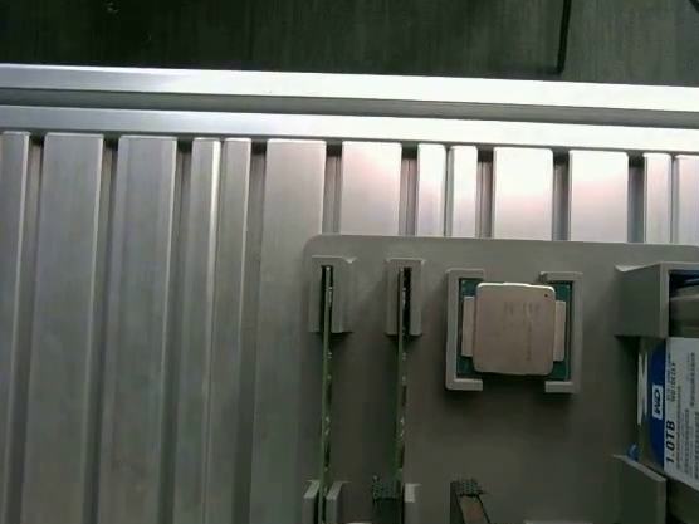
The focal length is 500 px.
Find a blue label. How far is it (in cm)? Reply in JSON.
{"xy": [658, 361], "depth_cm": 22.2}
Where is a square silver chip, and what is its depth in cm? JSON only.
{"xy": [516, 313], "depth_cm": 23.5}
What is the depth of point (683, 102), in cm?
26.1
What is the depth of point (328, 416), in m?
0.241
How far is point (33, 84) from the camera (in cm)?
26.0
